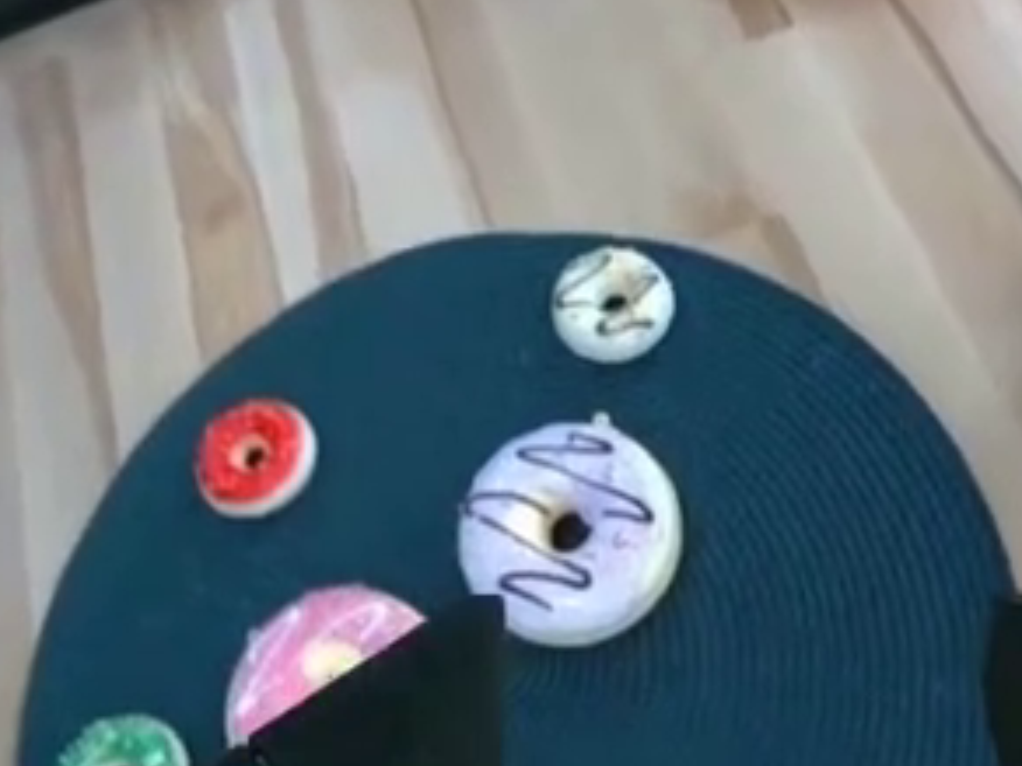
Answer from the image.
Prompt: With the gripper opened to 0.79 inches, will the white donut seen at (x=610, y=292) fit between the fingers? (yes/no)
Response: no

